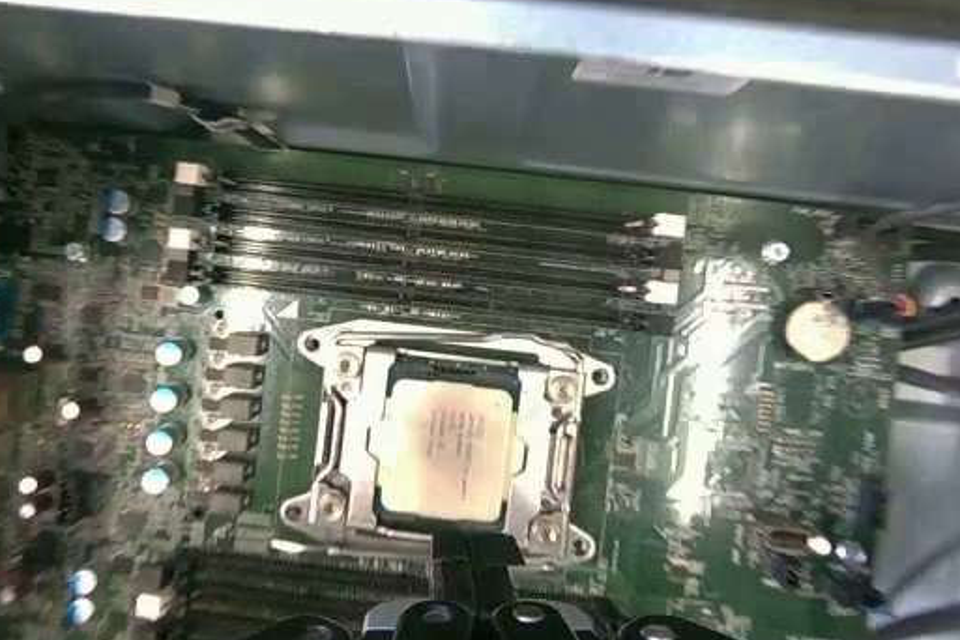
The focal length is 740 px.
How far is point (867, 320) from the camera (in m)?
0.243
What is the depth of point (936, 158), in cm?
17.3
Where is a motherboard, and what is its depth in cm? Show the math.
Location: (304, 363)
Opposite edges: (15, 422), (881, 479)
Apparent size = √((881 − 15)² + (479 − 422)²) = 868 px
True size ≈ 28.9 cm
Depth = focal length × true size ÷ apparent size = 740 × 28.9 ÷ 868 = 24.6 cm
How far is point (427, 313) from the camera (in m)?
0.246
